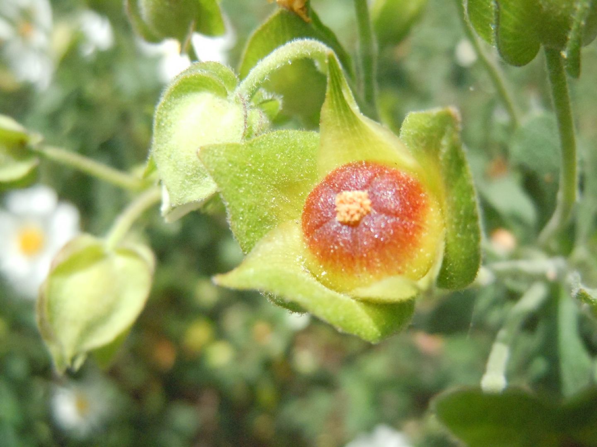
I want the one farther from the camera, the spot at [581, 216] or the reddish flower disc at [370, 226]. The spot at [581, 216] is deeper.
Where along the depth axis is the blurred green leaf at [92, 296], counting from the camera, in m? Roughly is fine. It's 0.06 metres away.
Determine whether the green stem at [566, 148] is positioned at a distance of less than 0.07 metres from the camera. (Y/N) Y.
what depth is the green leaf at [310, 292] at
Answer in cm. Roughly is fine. Around 4 centimetres.
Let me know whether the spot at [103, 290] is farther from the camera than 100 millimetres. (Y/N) N.
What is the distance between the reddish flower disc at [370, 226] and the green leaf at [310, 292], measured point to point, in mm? Around 5 millimetres, point to point.
